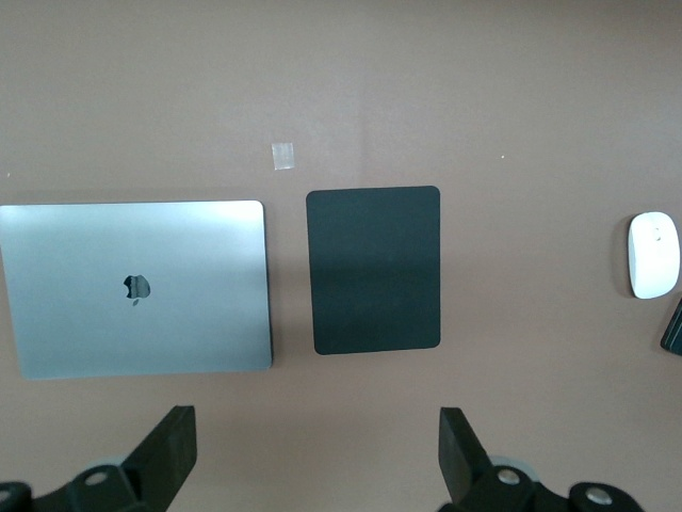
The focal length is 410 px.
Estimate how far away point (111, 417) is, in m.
0.525
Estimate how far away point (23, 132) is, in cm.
46.2
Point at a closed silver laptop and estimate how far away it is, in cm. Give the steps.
Pixel: (140, 288)
Edges: (7, 292), (267, 282)
Apparent span = sqrt((267 - 7)^2 + (292 - 282)^2) = 260 px
Actual span ≈ 30.6 cm
Depth = focal length * actual span / apparent span = 410 * 30.6 / 260 = 48.3 cm
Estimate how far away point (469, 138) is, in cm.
49.5
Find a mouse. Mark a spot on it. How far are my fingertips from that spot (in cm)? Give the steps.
Where the fingertips would meet: pixel (318, 416), depth ≈ 16.4 cm
Mouse: pixel (654, 253), depth ≈ 52.3 cm
Forward = object depth - fingertip depth = 52.3 - 16.4 = 35.9 cm
Right of the fingertips ≈ 40.8 cm
Down from the fingertips ≈ -7.2 cm
Distance = sqrt(forward^2 + right^2 + down^2) = sqrt(35.9^2 + 40.8^2 + (-7.2)^2) = 54.8 cm
